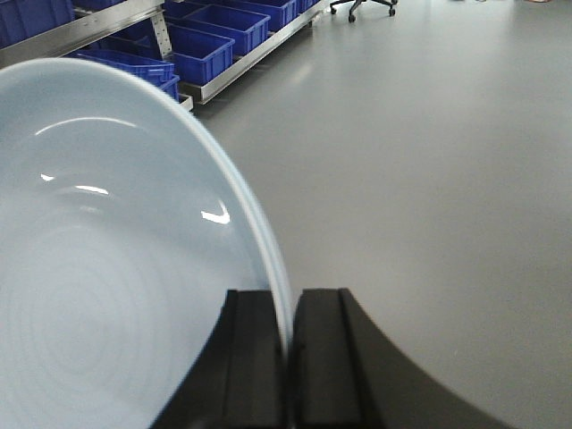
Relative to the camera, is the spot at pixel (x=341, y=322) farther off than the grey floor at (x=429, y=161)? no
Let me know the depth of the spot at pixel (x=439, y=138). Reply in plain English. The spot at pixel (x=439, y=138) appears at a camera distance of 6.8 ft.
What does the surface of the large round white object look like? It is smooth and glossy, with a few bright light reflections on it.
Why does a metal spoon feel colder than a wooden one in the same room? Metal conducts heat away from your hand faster than wood does.
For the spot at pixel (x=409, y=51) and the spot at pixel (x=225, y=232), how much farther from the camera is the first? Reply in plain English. The spot at pixel (x=409, y=51) is farther from the camera than the spot at pixel (x=225, y=232) by 9.5 ft.
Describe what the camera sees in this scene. A glossy, bluish-white round object, like a plate or bowl, fills the left side of the view next to a dark gripper at the bottom. Behind it is a wide, smooth grey floor. Blue plastic bins sit along a metal frame at the upper left, and the wheeled base of a chair shows at the top.
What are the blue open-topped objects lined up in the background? Plastic storage bins
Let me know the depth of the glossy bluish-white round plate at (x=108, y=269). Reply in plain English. Relative to the camera, the glossy bluish-white round plate at (x=108, y=269) sits at a depth of 0.5 ft.
